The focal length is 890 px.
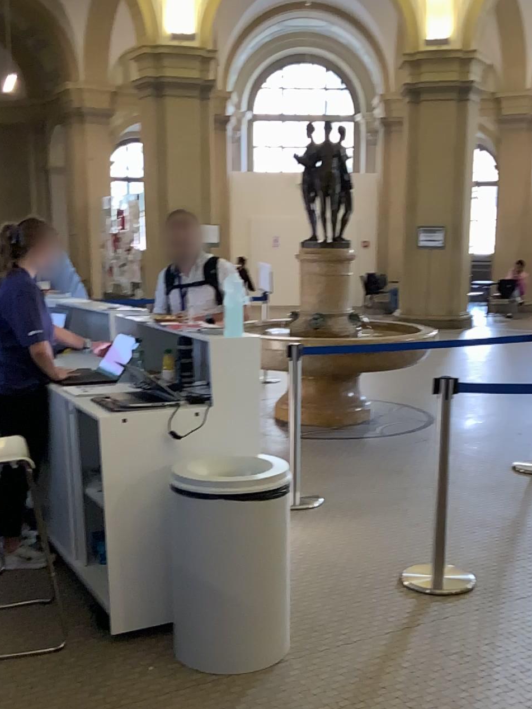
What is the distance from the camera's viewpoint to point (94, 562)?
3738 millimetres

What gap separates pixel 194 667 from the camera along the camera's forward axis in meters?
3.20

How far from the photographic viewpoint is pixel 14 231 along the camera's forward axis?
415 cm

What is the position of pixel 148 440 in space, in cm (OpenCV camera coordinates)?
(-46, 34, 347)

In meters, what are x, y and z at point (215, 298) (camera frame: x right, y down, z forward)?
(-0.27, -0.30, 4.87)

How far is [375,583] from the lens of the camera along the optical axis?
402 cm

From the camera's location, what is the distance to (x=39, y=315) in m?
4.16

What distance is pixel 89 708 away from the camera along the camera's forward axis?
295 centimetres

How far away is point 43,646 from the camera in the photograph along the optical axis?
11.2ft

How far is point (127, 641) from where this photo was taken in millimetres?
3461

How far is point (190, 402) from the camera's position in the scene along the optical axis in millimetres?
3649
